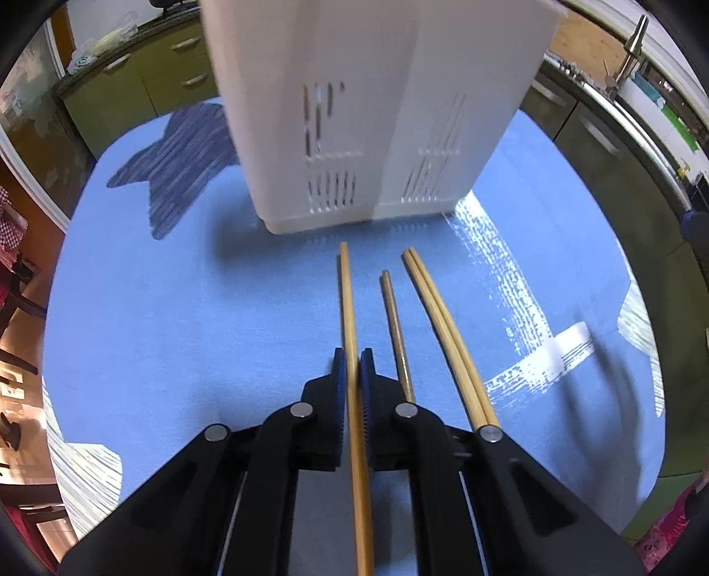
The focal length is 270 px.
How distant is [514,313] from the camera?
0.153m

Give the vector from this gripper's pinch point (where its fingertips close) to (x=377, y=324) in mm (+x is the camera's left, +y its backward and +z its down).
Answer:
(-14, -14, -17)

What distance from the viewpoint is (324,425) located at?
75 mm

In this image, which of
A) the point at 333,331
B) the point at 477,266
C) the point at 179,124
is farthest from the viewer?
the point at 179,124

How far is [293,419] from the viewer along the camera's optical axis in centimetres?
7.4

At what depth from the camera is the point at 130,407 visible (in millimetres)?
111

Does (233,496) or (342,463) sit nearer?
(233,496)

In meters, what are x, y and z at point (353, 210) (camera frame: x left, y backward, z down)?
(-0.001, -0.153, -0.047)

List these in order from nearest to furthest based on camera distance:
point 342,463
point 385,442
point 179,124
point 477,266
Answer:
point 385,442
point 342,463
point 477,266
point 179,124

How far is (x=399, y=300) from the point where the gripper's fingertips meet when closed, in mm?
45

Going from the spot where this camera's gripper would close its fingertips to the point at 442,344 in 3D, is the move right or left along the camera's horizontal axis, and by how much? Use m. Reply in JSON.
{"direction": "right", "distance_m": 0.050}

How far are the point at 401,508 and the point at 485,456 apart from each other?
84 millimetres

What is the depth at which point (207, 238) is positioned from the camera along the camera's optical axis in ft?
0.519

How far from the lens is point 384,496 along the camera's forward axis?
4.27 inches

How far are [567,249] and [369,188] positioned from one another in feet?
0.607

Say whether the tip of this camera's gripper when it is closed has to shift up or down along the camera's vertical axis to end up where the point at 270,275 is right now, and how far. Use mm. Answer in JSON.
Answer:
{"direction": "up", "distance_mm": 43}

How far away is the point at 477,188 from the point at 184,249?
224mm

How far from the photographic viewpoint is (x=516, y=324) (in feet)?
0.494

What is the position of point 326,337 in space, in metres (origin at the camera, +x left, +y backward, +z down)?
(0.013, -0.140, 0.024)

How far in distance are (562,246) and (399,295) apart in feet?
0.531

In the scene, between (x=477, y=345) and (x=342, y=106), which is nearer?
(x=342, y=106)

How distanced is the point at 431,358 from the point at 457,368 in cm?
1.6

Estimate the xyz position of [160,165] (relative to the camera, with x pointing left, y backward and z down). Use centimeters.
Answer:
(17.7, -18.7, -11.6)

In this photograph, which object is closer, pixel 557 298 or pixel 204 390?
pixel 204 390

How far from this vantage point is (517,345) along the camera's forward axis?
5.70 inches

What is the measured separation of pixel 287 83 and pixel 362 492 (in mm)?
175

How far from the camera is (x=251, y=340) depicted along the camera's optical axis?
13.6 centimetres
